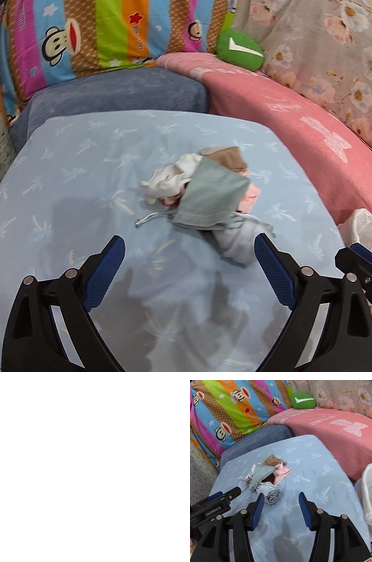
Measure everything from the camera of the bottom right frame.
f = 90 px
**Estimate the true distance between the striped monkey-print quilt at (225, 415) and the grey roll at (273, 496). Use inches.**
37.6 in.

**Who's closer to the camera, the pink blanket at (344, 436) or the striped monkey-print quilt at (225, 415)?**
The pink blanket.

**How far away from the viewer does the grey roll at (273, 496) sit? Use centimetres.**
21.6 cm.

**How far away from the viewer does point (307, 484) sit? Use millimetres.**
240 mm.

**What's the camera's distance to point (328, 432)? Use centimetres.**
37.0 cm.

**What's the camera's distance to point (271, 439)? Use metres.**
0.705 m.

